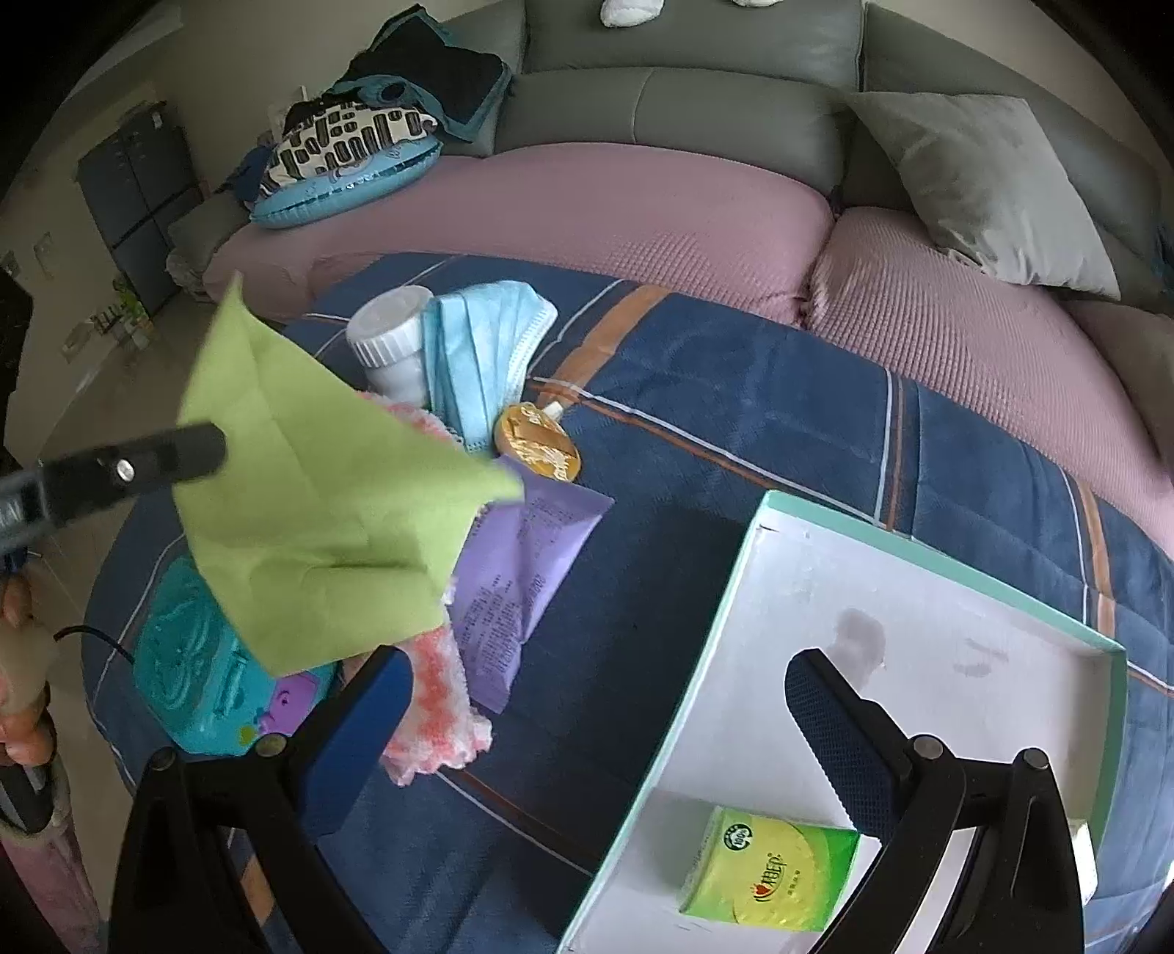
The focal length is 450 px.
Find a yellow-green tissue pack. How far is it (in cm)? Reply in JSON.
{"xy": [768, 872], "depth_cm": 11.9}
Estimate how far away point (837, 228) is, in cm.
52.7
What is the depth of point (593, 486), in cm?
24.0
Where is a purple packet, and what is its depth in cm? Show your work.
Position in the image: (519, 551)
Opposite edges: (461, 658), (556, 480)
Apparent size = √((556 − 461)² + (658 − 480)²) = 202 px
True size ≈ 8.6 cm
Depth = focal length × true size ÷ apparent size = 450 × 8.6 ÷ 202 = 19.2 cm
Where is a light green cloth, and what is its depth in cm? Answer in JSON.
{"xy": [389, 492], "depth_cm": 14.0}
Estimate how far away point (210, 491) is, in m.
0.109
